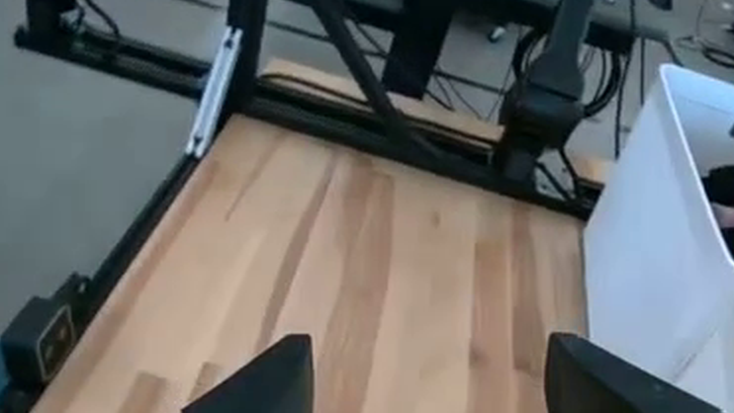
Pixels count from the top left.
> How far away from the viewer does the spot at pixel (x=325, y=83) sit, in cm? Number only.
90.6
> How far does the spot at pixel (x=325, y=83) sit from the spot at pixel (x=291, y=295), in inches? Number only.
15.7
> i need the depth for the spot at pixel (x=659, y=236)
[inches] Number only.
21.4
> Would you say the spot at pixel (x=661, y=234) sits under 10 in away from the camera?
no
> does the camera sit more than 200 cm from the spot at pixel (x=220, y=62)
no
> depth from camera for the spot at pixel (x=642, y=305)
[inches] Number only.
21.0
